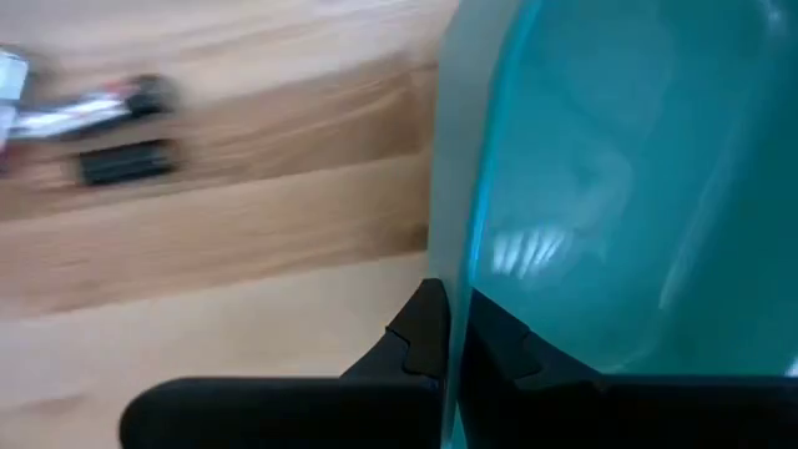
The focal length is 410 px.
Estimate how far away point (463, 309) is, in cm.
8.1
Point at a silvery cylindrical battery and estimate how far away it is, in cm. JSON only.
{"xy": [131, 99], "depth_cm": 14.7}
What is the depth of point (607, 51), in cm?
14.5
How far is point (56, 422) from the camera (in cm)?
19.6
